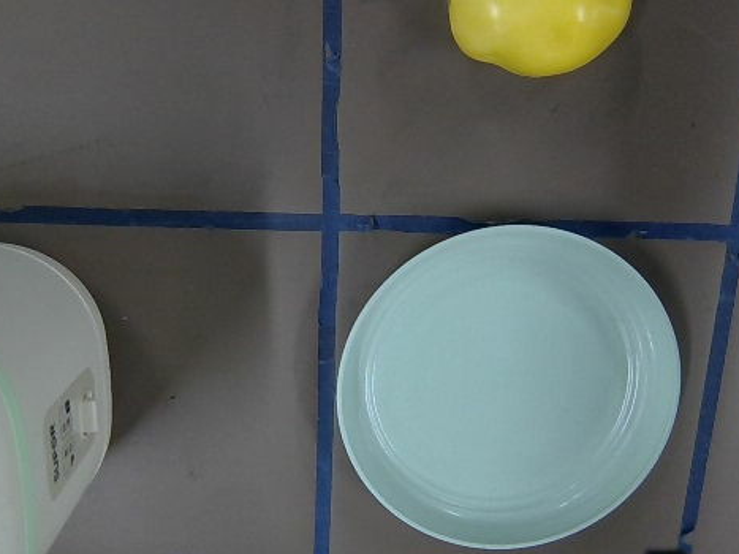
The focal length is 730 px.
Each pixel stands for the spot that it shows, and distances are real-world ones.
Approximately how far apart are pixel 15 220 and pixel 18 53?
9.3cm

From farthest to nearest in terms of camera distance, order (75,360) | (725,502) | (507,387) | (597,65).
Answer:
1. (725,502)
2. (507,387)
3. (597,65)
4. (75,360)

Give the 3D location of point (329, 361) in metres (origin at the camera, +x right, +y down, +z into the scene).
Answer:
(-0.024, 0.052, 0.443)

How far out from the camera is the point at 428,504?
0.448 metres

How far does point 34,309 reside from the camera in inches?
13.40

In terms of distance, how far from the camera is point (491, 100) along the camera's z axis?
41.2cm

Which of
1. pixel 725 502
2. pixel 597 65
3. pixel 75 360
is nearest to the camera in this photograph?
pixel 75 360

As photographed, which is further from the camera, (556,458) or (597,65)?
(556,458)

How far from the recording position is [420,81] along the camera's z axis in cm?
40.8

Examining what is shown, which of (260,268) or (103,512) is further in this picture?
(103,512)

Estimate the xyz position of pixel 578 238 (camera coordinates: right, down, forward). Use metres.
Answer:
(0.117, -0.022, 0.410)

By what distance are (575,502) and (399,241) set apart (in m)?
0.197

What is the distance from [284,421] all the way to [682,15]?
327 mm

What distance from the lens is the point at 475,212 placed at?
426mm

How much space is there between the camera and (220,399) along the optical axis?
446mm

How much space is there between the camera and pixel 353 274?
1.416ft

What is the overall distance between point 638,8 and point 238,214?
0.249m

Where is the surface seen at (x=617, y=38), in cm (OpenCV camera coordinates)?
(13.6, -13.1, 40.6)

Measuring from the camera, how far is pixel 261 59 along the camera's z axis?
0.404 m

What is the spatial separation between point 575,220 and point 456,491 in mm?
181

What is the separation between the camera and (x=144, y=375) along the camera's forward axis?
44.2cm

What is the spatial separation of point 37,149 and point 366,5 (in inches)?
7.86

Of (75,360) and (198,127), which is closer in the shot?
(75,360)
